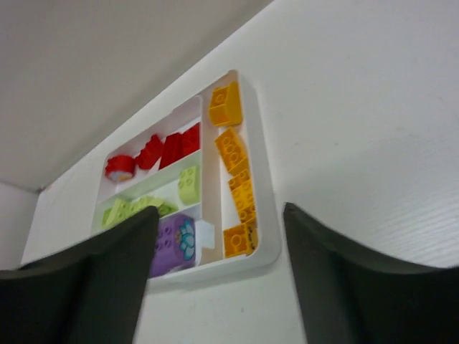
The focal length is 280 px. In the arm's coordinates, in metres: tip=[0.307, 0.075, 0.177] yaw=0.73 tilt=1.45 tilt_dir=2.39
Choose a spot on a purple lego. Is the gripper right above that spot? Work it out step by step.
Purple lego: at (174, 247)
Going straight down, the gripper lands at: (333, 267)
Gap right in the image ~ -0.167 m
Gap up in the image ~ 0.040 m
Image right, in the arm's axes = (cos(yaw), sin(yaw)) = (cos(0.73), sin(0.73)) = (0.745, 0.667)
Image up, in the arm's axes = (-sin(yaw), cos(yaw)) = (-0.667, 0.745)
Move = gap right * image right + gap up * image up = -0.167 * (0.745, 0.667) + 0.040 * (-0.667, 0.745) = (-0.151, -0.082) m
Goal = tip + move = (0.307, 0.075) + (-0.151, -0.082) = (0.156, -0.007) m
Length of the move = sqrt((-0.151)**2 + (-0.082)**2) = 0.172 m
Lined up (within 0.02 m)? 0.172 >= 0.02, so no
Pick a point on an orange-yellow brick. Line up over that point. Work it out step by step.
Orange-yellow brick: at (230, 147)
Going straight down, the gripper lands at: (333, 267)
Gap right in the image ~ -0.094 m
Gap up in the image ~ 0.163 m
Image right, in the arm's axes = (cos(yaw), sin(yaw)) = (cos(0.73), sin(0.73)) = (0.745, 0.667)
Image up, in the arm's axes = (-sin(yaw), cos(yaw)) = (-0.667, 0.745)
Move = gap right * image right + gap up * image up = -0.094 * (0.745, 0.667) + 0.163 * (-0.667, 0.745) = (-0.179, 0.059) m
Goal = tip + move = (0.307, 0.075) + (-0.179, 0.059) = (0.128, 0.134) m
Length of the move = sqrt((-0.179)**2 + 0.059**2) = 0.188 m
Lined up before moving (within 0.02 m)? 0.188 >= 0.02, so no
